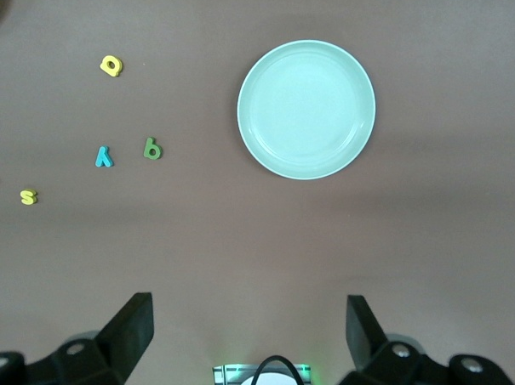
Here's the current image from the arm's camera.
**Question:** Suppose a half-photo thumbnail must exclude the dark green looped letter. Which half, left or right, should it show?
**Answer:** Right

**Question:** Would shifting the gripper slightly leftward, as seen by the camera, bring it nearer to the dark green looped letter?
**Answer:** Yes

